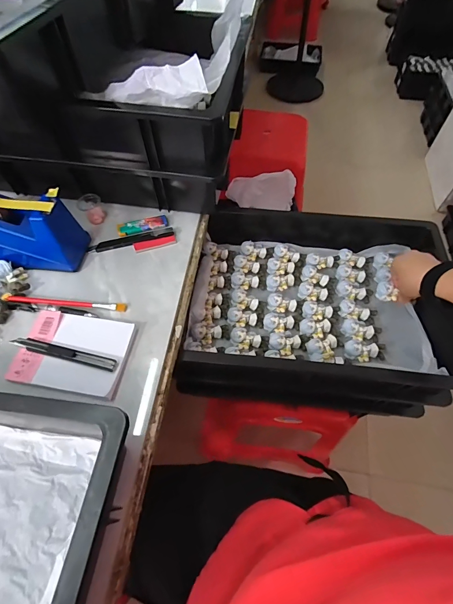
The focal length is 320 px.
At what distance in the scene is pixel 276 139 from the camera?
112.7 cm

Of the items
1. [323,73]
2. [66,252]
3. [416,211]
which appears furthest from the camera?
[323,73]

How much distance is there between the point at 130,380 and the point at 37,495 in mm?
141

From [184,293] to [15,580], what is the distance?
0.345 m

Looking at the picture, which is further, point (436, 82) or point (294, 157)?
point (436, 82)

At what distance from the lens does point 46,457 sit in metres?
0.346

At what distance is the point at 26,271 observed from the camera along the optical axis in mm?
475

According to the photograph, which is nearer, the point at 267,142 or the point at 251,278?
the point at 251,278

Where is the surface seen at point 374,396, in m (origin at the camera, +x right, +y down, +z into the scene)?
(0.232, 0.149, 0.506)

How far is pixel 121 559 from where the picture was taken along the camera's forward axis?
0.312 meters

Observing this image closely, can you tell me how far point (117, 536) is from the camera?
0.314 metres

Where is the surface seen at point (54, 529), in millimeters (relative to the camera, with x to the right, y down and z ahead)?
(-169, 225, 317)

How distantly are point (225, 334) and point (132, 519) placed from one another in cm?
29.3

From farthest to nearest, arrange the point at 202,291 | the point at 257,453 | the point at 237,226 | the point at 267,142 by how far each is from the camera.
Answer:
the point at 267,142 > the point at 257,453 > the point at 237,226 > the point at 202,291

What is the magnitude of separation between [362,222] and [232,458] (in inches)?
31.74

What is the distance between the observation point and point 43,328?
0.415 meters

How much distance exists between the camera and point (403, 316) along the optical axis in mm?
572

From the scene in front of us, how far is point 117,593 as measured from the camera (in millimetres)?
303

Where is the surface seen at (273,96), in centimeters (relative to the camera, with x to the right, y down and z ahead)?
(30.6, -133.8, 208.9)

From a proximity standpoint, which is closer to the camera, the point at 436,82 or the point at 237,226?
the point at 237,226

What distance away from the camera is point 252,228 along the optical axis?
0.662 metres

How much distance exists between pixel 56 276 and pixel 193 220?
0.737 ft

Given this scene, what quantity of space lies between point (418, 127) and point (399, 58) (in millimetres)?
661
